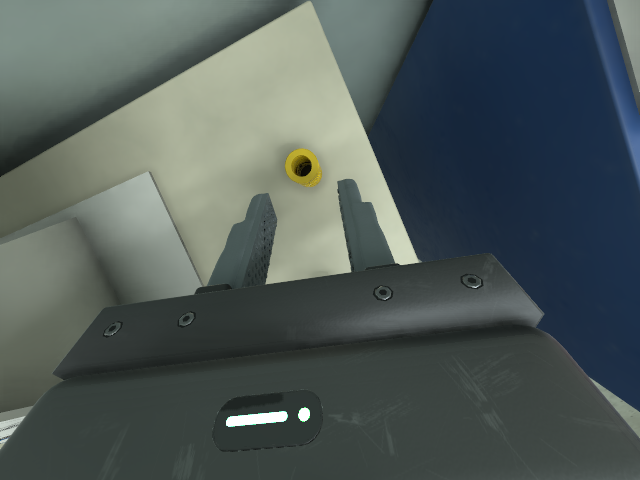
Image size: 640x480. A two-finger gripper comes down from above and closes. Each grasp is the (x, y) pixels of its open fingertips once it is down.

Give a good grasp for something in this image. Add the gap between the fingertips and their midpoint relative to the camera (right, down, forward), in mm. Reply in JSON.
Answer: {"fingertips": [[287, 191], [327, 150]], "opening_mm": 45, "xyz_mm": [-10, -54, 195]}

